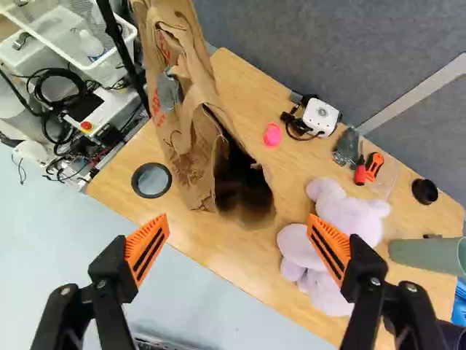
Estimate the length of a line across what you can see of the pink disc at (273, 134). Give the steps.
Actual size ≈ 5.5 cm
Opposite edges: (263, 134), (282, 134)
Apparent size = 282 - 263 = 19 px
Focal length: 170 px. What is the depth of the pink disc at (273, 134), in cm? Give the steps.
Depth = focal length · actual size / apparent size = 170 · 5.5 / 19 = 49.2 cm
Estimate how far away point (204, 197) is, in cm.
37.2
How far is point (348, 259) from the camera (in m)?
0.12
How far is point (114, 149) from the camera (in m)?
0.72
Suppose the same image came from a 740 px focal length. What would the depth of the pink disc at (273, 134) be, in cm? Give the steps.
Depth = focal length · actual size / apparent size = 740 · 5.5 / 19 = 214.2 cm
